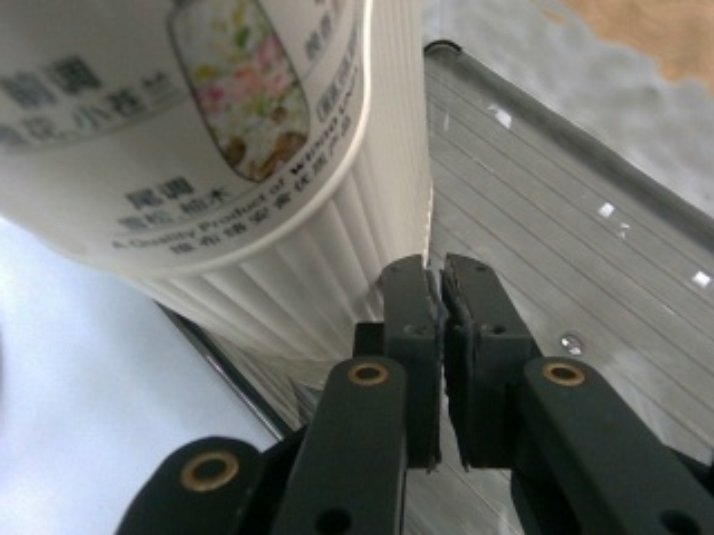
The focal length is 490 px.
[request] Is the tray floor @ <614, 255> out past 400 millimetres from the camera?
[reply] no
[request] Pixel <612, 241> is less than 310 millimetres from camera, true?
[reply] yes
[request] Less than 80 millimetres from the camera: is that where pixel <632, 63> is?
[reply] no
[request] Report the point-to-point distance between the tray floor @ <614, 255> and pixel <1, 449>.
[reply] 228 millimetres
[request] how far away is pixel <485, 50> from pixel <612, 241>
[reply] 98 millimetres
